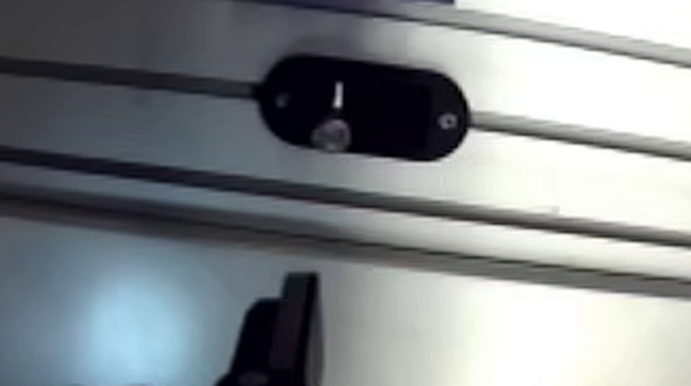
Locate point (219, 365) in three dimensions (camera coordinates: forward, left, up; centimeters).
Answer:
(44.9, 7.1, -9.7)

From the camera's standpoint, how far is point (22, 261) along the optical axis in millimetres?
429

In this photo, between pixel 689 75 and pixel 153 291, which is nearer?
pixel 689 75

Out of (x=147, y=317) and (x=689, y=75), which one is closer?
(x=689, y=75)

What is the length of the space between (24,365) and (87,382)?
0.134ft

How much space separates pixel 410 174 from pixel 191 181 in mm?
116

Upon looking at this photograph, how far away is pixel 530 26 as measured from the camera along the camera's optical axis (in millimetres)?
399

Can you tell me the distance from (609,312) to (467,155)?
0.122m

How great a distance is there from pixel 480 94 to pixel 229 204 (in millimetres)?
143

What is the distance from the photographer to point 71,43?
0.403 m

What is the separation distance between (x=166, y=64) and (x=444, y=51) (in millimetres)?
140

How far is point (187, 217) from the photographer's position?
432 mm

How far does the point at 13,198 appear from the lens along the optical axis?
0.430 m

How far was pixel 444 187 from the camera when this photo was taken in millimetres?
423

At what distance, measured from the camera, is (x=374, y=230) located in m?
0.433

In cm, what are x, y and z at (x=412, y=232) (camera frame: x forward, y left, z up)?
(43.3, -3.5, -2.1)

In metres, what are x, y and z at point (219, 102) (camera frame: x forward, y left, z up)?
(0.411, 0.064, 0.046)

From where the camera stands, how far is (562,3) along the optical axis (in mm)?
389

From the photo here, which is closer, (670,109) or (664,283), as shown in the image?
(670,109)

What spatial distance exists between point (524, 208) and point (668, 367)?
0.443 ft

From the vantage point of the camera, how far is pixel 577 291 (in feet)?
1.413
